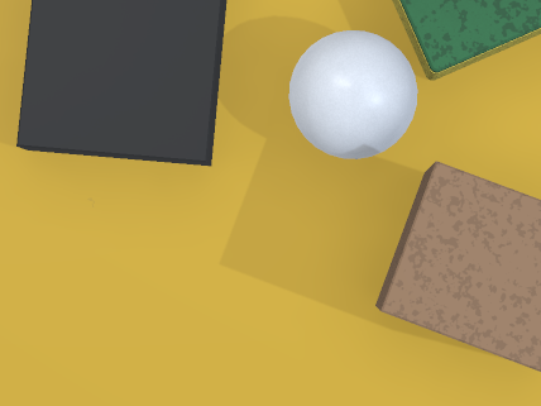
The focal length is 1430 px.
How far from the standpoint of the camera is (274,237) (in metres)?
0.658

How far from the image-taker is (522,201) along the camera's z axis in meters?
0.577

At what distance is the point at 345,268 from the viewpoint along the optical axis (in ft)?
2.152

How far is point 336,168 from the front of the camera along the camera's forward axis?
65.8cm

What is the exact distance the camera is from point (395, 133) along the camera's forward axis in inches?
24.28

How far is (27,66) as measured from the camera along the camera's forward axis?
2.103ft

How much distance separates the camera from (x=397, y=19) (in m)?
0.659

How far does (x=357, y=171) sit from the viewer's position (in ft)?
2.157
